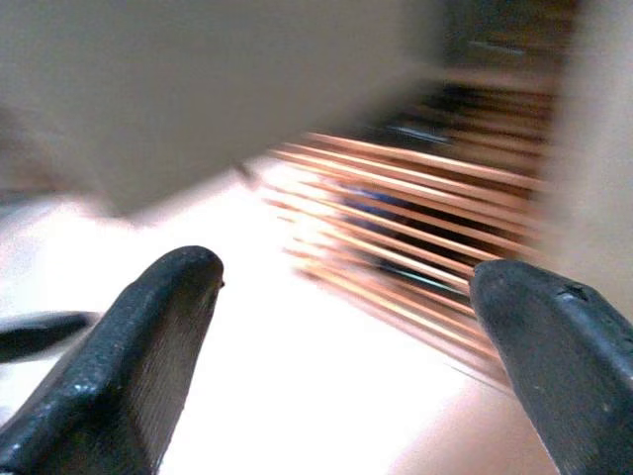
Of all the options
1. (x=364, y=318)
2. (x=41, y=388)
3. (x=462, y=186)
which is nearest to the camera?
(x=41, y=388)

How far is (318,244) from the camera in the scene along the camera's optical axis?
969mm

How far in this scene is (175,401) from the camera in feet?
0.247

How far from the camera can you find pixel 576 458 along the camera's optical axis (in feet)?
0.224

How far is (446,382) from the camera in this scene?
75.8 centimetres

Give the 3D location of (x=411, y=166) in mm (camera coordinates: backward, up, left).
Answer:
(-615, 101, -145)

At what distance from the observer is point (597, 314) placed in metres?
0.066

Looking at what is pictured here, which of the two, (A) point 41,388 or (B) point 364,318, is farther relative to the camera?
(B) point 364,318

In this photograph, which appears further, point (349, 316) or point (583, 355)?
point (349, 316)

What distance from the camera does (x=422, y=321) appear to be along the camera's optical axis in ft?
2.711

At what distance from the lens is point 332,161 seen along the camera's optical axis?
72.8cm

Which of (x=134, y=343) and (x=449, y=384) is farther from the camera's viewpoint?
(x=449, y=384)

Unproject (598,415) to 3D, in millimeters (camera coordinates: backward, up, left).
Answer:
(-62, -28, -44)

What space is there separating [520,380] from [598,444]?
2.1cm

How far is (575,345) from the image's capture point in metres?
0.067

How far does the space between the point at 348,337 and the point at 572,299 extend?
32.51 inches

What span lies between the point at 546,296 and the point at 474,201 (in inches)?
20.19

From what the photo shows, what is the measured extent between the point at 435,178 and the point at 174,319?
1.855ft

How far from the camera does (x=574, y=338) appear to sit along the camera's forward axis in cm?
6.7

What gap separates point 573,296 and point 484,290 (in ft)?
0.082

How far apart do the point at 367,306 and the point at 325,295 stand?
0.353ft

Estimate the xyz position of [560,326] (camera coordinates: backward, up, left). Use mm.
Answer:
(-70, -16, -43)

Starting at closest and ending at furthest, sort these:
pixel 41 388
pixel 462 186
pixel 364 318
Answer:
1. pixel 41 388
2. pixel 462 186
3. pixel 364 318
